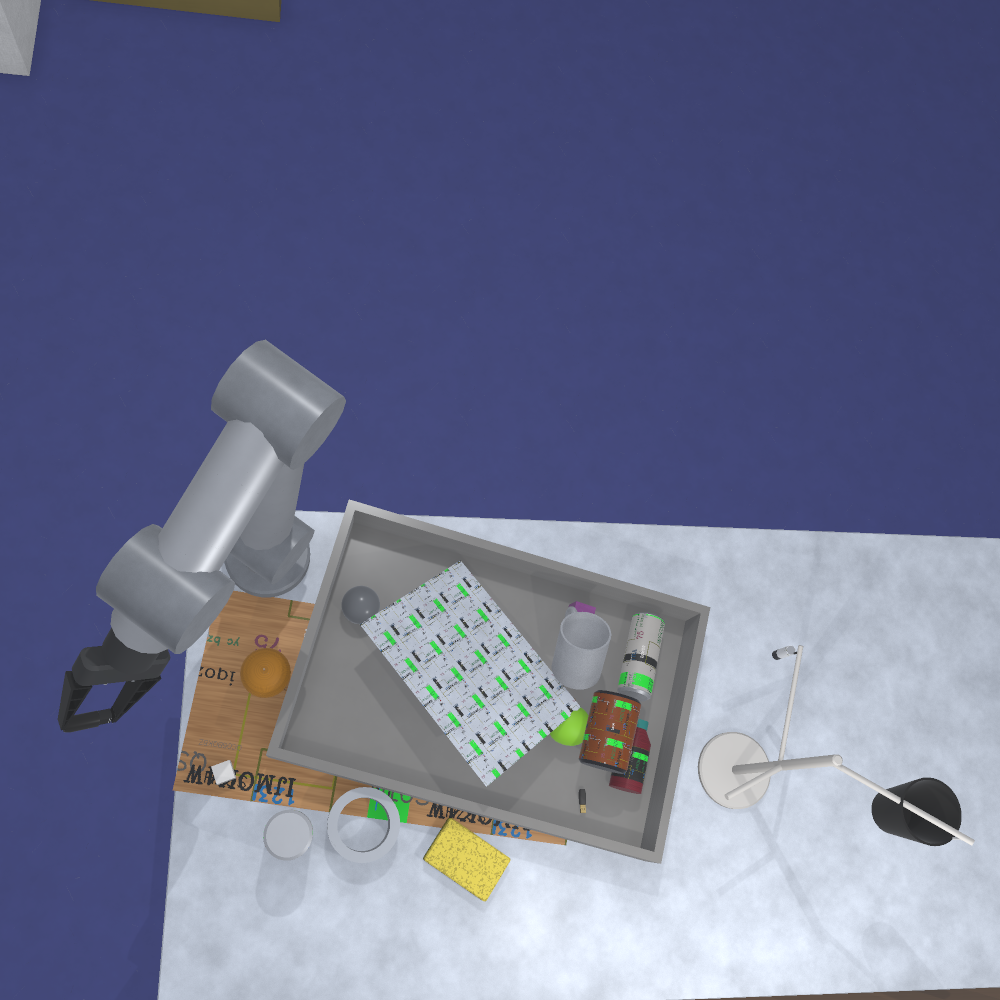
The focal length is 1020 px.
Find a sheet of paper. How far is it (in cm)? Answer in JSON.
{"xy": [471, 670], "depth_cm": 152.6}
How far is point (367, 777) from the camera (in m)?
1.47
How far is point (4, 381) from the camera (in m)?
2.40
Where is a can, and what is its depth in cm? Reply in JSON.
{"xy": [641, 656], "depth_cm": 159.1}
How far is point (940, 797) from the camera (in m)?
1.32
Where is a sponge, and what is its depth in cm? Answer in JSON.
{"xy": [466, 859], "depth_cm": 150.3}
